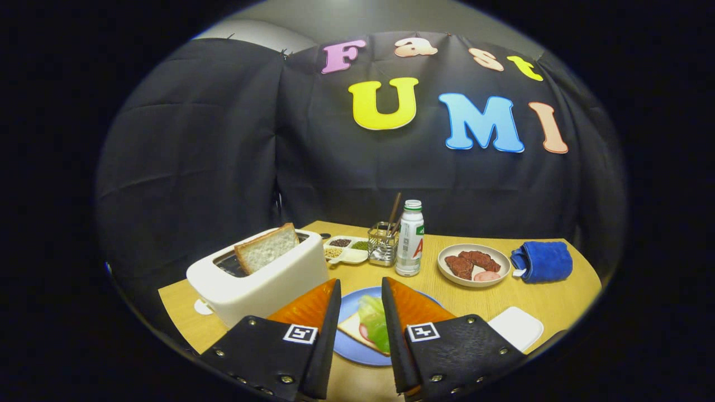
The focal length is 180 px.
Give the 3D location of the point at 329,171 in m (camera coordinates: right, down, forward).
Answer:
(-0.152, -0.169, 0.799)

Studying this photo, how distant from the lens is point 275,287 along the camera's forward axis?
16.4cm

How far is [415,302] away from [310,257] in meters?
0.175

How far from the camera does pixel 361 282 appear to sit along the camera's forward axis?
36.2cm

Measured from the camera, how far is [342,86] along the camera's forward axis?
28.11 inches

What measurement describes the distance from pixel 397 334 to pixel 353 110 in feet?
2.835

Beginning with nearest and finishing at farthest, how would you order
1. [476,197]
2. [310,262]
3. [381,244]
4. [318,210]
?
[310,262] → [381,244] → [476,197] → [318,210]

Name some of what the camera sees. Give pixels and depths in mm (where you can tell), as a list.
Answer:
- wooden table (503, 301)
- small metal holder (382, 244): 426 mm
- white dish (346, 248)
- blue plate (348, 304): 267 mm
- leafy greens (372, 321)
- white toaster (263, 282): 152 mm

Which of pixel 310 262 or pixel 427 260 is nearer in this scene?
pixel 310 262

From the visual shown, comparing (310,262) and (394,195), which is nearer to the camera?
(310,262)

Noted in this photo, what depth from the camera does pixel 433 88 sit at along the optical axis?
57.8 centimetres

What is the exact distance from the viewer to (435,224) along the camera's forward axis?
2.221 feet

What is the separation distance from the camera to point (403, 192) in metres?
0.702

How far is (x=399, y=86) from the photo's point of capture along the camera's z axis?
0.630 metres

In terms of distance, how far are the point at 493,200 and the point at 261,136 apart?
115.3 cm

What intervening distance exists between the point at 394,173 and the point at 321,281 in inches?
22.12

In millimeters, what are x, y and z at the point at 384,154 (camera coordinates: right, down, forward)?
(89, -229, 704)

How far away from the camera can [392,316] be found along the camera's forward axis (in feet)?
0.268
